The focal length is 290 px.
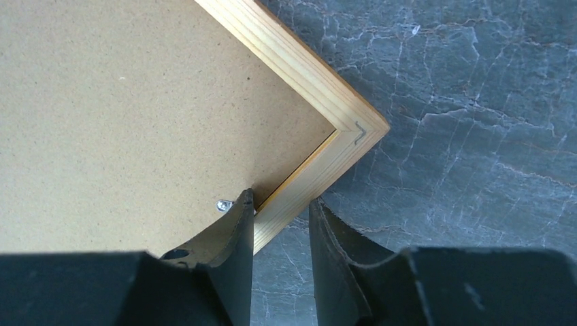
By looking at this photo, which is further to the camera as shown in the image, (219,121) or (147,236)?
(147,236)

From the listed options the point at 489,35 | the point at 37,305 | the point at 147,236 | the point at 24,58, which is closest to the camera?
the point at 37,305

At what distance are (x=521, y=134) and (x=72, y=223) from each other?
253 millimetres

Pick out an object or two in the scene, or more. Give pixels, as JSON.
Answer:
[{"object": "small metal clip", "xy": [224, 204]}]

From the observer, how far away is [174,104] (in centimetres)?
14.3

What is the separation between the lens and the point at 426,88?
0.129 meters

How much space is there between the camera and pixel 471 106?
129mm

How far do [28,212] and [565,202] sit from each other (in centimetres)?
30.2

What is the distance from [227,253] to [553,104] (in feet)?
0.476

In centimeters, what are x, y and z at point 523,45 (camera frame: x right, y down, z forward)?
(9.5, -4.8, 11.7)

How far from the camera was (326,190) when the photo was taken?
0.156 m

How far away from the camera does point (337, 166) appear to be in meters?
0.140

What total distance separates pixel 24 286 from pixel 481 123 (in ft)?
0.510

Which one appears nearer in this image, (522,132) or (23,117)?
(522,132)

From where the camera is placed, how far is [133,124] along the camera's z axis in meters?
0.151

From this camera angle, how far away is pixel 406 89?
5.14 inches

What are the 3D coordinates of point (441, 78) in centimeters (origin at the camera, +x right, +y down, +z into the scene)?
(6.7, -3.7, 12.6)

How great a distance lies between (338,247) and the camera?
7.8 centimetres
